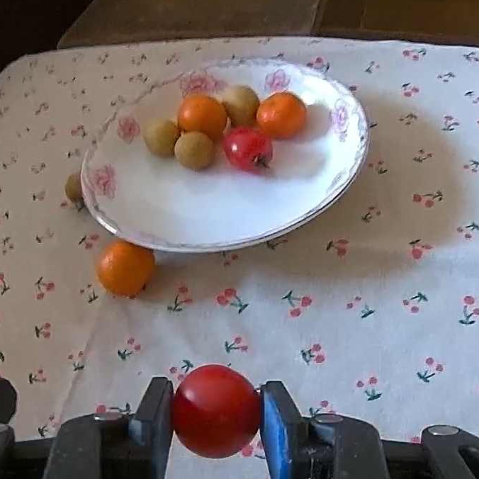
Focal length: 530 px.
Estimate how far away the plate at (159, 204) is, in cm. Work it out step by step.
Physical span ~ 18.2 cm
Edge pixels: (85, 203), (363, 111)
Span in pixels = sqrt((363 - 85)**2 + (203 - 111)**2) = 293 px
Distance = focal length * physical span / span in pixels = 530 * 18.2 / 293 = 32.9 cm
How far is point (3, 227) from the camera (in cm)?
36.3
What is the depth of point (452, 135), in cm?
32.7
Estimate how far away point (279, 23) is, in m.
0.45
